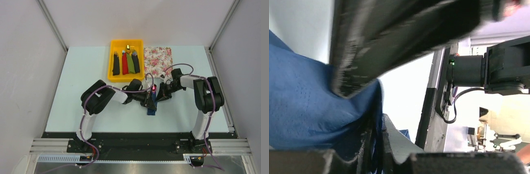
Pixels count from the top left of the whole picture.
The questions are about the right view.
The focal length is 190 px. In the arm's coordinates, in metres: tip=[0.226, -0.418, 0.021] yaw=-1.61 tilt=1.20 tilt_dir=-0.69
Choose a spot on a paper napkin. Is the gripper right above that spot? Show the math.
Paper napkin: pixel (279, 104)
Spot straight below the gripper: (360, 116)
Error right in the image: about -0.077 m
Error up in the image: about 0.016 m
Image right, in the arm's axes = (cos(yaw), sin(yaw)) = (cos(-1.61), sin(-1.61)) = (-0.039, -0.999)
Image up, in the arm's axes = (-sin(yaw), cos(yaw)) = (0.999, -0.039)
Move = error right * image right + error up * image up = -0.077 * (-0.039, -0.999) + 0.016 * (0.999, -0.039) = (0.019, 0.076) m
New position = tip + move = (0.226, -0.418) + (0.019, 0.076) = (0.245, -0.342) m
Length of the move = sqrt(0.019^2 + 0.076^2) = 0.078 m
Lined up (within 0.02 m)? 0.078 >= 0.02, so no
